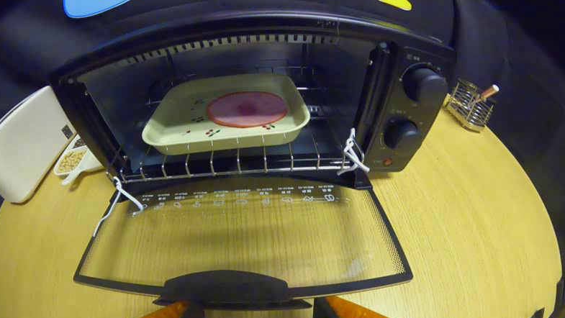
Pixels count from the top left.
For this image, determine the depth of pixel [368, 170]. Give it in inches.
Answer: 9.1 in
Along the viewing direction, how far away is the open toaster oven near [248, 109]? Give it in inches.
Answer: 9.8 in
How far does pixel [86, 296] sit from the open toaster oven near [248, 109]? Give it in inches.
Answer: 11.7 in
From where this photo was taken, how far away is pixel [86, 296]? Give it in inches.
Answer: 5.5 in
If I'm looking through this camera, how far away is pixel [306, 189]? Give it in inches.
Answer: 10.2 in
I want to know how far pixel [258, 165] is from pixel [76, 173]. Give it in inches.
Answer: 11.3 in
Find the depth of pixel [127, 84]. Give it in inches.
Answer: 9.0 in
